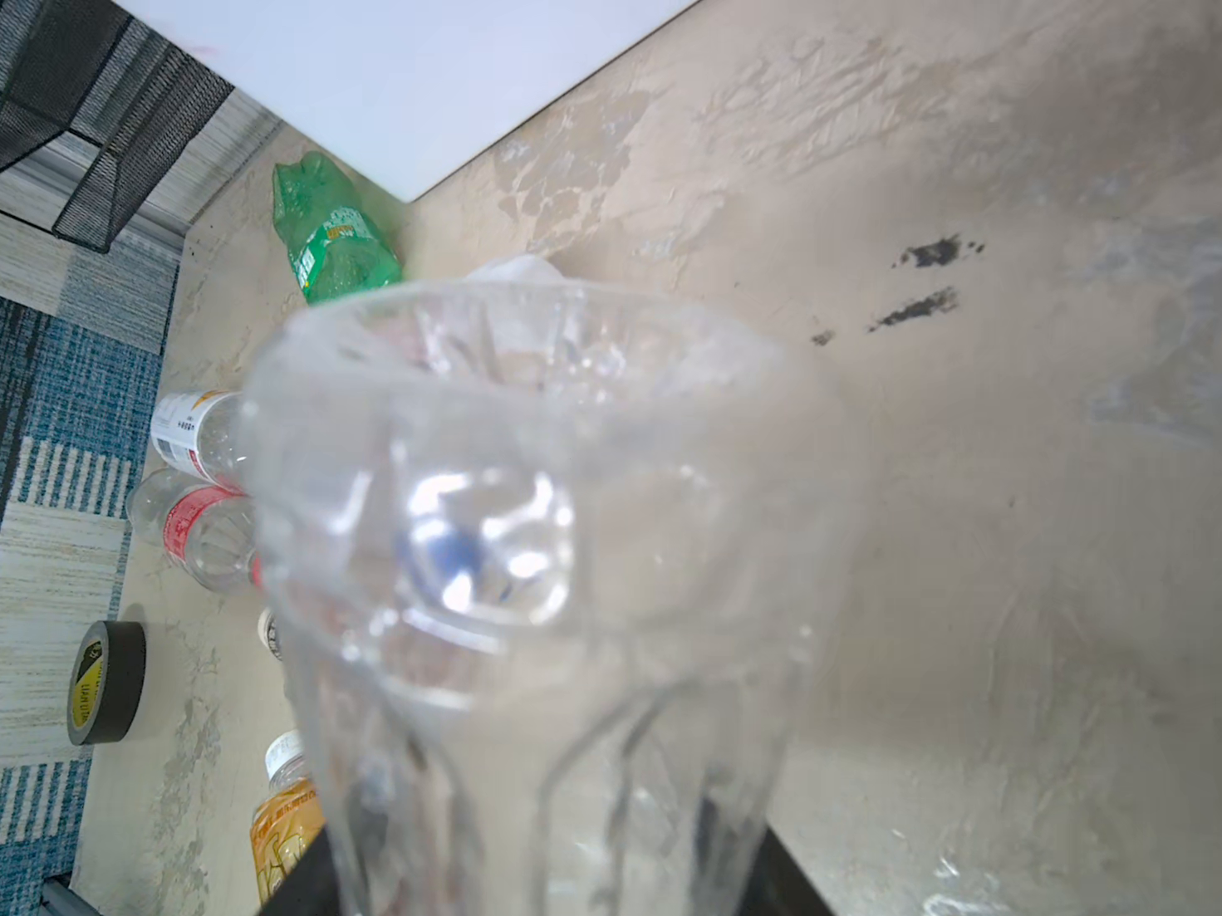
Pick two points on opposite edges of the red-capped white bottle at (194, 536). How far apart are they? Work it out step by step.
Physical size ≈ 5.5 cm
Edges: (183, 566), (214, 485)
Size in the image = √((214 - 183)² + (566 - 485)²) = 87 px
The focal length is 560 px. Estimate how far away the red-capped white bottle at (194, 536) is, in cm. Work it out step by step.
Depth = focal length × physical size / size in the image = 560 × 5.5 / 87 = 35.4 cm
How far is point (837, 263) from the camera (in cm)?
19.9
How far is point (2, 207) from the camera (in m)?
0.63
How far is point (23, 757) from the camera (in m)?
0.58
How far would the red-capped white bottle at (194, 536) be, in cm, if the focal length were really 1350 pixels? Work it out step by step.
Depth = focal length × physical size / size in the image = 1350 × 5.5 / 87 = 85.3 cm
